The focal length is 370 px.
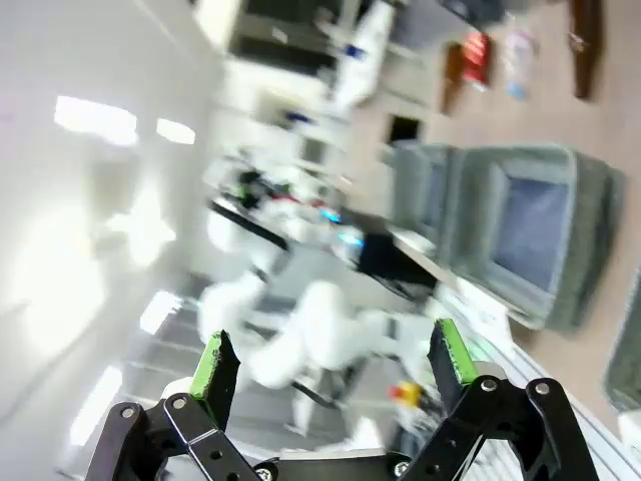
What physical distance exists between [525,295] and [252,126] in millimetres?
4943

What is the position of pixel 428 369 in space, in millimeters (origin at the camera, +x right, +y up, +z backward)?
(273, -281, -816)

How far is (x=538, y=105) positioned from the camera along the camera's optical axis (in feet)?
1.60

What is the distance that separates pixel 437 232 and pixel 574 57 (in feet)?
1.26

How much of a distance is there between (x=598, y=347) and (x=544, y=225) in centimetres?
19.7

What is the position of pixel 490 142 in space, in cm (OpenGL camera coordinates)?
(34.6, 21.3, -64.0)

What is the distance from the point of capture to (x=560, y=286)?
13.21 inches

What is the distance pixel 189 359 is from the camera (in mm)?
3675

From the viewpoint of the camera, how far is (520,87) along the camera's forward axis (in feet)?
1.69

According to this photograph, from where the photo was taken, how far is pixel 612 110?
319 mm

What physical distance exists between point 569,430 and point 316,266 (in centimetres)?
453.5

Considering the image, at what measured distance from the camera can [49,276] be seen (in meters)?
2.09

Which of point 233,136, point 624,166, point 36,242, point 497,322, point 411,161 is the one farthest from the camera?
point 233,136

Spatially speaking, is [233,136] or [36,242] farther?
[233,136]

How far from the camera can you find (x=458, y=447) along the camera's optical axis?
0.08 metres

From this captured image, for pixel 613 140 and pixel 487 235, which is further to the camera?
pixel 487 235

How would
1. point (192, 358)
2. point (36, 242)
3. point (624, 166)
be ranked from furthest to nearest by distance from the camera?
point (192, 358) → point (36, 242) → point (624, 166)

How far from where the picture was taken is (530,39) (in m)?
0.48

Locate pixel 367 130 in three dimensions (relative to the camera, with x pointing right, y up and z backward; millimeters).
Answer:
(312, 708, -2054)

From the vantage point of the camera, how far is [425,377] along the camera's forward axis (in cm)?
83.4

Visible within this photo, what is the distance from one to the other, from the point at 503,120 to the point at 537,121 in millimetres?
111

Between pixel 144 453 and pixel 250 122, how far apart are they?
205.66 inches

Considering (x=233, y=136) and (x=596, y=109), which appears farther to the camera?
(x=233, y=136)
